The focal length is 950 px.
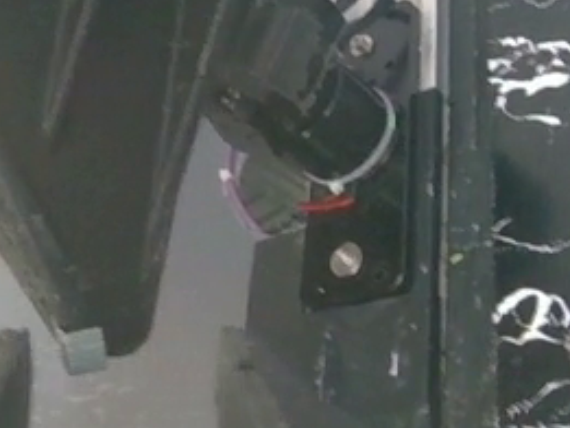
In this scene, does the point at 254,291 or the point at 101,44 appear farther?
the point at 254,291

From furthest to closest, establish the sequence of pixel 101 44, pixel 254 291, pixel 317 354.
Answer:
pixel 254 291 → pixel 317 354 → pixel 101 44

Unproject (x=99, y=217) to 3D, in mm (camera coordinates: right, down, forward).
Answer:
(-29, 1, 146)

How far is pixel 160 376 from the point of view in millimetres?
609

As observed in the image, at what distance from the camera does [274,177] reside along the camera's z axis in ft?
2.032

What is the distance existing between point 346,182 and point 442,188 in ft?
0.184

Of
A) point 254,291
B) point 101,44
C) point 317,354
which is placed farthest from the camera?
point 254,291

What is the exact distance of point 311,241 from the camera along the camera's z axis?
1.866 ft

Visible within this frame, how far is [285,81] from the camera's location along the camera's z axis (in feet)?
1.538

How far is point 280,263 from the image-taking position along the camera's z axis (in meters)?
0.582

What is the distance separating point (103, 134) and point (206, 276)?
47.8 cm

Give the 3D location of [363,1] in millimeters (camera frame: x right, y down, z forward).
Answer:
(47, -135, 606)

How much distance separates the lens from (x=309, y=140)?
51.8cm

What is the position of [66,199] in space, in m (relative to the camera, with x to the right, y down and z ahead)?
(-0.034, -0.002, 0.142)

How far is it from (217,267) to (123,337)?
1.547 ft

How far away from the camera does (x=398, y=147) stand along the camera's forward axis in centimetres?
55.2

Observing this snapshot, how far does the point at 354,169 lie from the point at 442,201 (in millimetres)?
53

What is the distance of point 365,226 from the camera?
1.786 feet

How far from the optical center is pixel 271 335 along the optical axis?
0.560 metres

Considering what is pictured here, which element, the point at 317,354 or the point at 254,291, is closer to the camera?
the point at 317,354

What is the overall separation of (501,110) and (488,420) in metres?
0.166

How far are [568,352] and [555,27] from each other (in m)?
0.182
